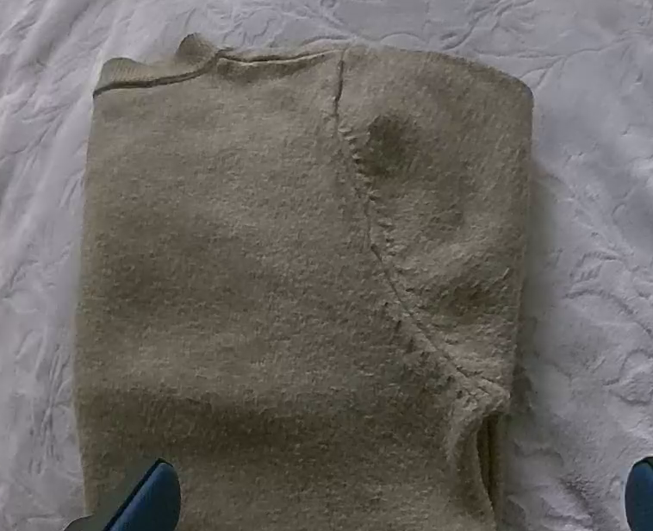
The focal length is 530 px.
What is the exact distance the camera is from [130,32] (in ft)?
1.059

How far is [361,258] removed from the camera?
0.793 ft

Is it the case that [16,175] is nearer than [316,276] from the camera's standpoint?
No

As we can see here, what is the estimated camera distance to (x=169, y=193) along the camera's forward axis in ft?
0.870

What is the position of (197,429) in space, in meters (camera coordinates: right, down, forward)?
(-0.062, 0.075, 0.235)

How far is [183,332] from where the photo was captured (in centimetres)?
25.0

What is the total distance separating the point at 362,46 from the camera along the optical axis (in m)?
0.268

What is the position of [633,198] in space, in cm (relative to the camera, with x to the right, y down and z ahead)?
(14.6, -3.5, 22.4)

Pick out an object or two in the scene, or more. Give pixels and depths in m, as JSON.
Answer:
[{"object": "tall rectangle", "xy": [292, 326], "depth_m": 0.241}]

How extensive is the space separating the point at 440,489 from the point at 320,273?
110mm

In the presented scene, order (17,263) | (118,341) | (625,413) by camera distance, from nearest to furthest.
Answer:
(625,413)
(118,341)
(17,263)

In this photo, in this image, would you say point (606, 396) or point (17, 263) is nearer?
point (606, 396)

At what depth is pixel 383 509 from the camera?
0.208 metres

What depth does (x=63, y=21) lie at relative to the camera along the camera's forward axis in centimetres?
35.5

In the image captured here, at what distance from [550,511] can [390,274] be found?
0.432ft

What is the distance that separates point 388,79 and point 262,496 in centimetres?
20.9

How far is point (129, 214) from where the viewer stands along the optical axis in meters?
0.266

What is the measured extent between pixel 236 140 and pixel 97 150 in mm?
90
